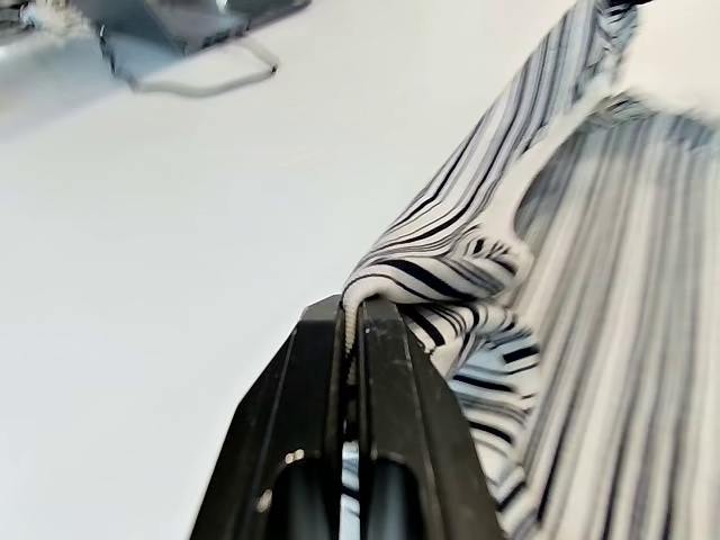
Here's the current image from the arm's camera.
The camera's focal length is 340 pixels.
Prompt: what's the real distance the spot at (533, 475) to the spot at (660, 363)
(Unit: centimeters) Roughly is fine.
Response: about 8 cm

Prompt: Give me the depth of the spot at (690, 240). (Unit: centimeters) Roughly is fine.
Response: about 19 cm

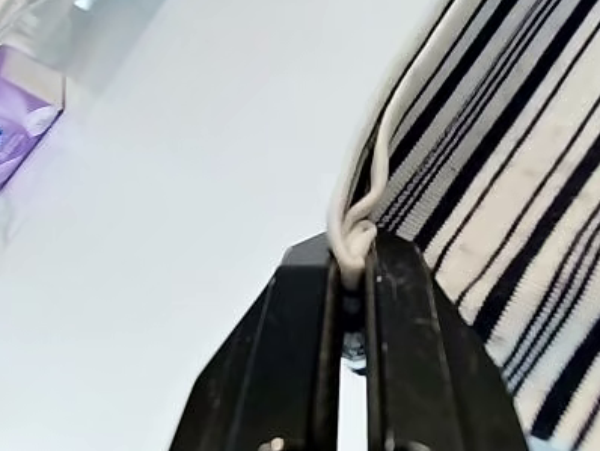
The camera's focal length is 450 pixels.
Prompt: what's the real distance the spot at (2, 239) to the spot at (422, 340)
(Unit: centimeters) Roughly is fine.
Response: about 57 cm

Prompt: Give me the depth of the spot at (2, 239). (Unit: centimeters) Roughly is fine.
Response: about 53 cm

